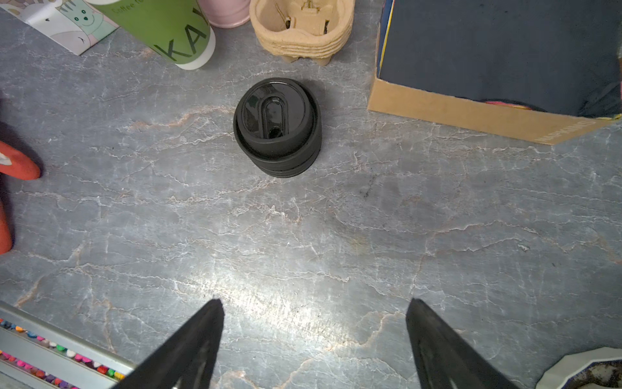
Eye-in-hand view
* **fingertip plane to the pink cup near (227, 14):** 27cm
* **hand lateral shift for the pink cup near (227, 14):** left 11cm
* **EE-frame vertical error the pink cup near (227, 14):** up 15cm
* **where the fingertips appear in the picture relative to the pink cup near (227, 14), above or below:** below
